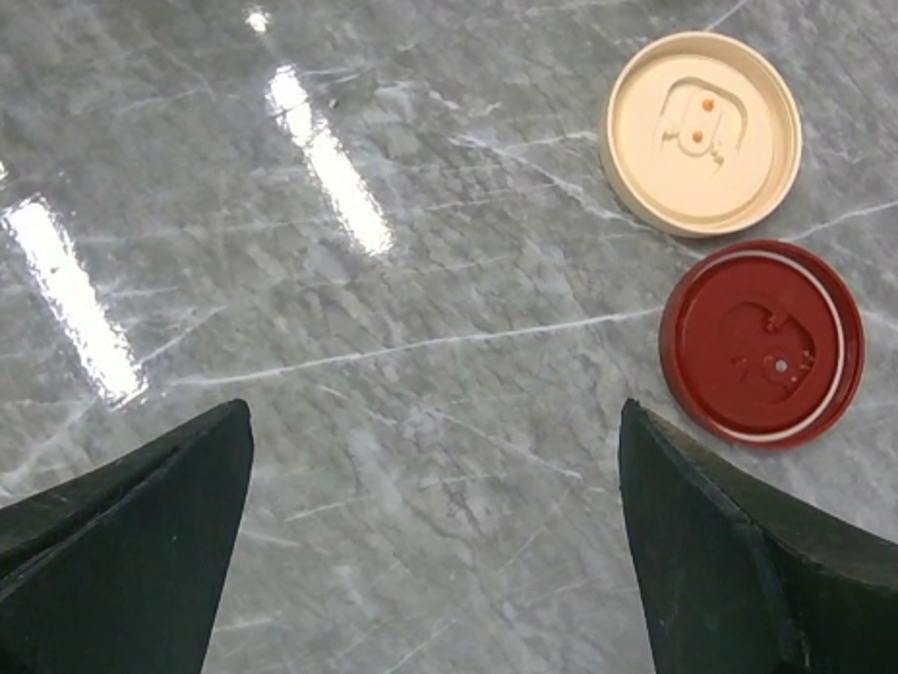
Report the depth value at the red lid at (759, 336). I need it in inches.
17.2 inches
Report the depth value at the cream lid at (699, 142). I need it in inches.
17.4 inches
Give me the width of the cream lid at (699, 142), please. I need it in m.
0.121 meters
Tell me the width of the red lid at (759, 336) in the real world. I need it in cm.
12.1 centimeters
